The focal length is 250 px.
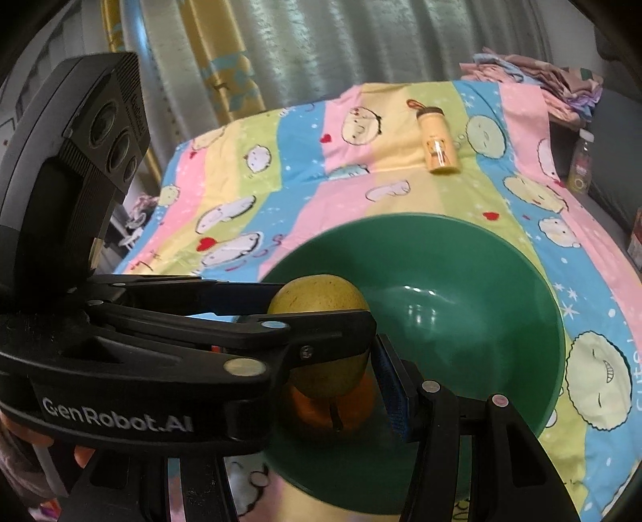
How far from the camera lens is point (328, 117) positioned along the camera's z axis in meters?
0.51

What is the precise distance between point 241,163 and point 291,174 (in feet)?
0.50

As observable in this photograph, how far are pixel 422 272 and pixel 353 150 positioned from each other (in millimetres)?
405

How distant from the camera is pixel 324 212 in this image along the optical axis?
0.40 m

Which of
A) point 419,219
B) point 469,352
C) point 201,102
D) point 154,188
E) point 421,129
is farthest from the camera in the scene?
point 154,188

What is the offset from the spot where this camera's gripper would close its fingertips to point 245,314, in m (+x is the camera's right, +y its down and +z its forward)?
(-0.043, -0.014, 0.006)

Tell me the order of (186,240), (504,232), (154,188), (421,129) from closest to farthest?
(504,232)
(421,129)
(186,240)
(154,188)

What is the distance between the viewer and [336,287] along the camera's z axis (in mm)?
111

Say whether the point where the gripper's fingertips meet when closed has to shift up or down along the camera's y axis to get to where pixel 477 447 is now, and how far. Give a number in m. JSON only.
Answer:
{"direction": "down", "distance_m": 0.019}

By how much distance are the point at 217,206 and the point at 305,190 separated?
0.26 meters

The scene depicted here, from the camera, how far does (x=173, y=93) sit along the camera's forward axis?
77.5cm

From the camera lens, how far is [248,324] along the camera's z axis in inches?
2.62

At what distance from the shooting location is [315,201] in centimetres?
43.9

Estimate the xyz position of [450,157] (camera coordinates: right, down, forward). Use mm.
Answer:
(253, -227, 389)

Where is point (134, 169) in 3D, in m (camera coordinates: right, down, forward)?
(-0.100, -0.058, 0.098)

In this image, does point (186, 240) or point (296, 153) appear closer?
point (186, 240)

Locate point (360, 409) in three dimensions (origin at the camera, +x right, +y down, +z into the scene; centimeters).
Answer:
(2.3, 7.5, 12.3)

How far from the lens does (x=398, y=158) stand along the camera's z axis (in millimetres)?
496

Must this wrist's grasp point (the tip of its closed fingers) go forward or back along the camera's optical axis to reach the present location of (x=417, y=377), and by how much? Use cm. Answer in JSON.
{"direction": "back", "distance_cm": 5.0}

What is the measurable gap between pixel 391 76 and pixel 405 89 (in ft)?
1.53

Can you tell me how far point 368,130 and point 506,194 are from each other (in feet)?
1.05

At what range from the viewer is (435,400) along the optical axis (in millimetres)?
65

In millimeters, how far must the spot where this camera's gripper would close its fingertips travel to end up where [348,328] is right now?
47

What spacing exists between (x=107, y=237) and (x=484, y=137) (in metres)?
1.79

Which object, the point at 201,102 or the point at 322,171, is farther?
the point at 201,102

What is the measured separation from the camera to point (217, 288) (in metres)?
0.12
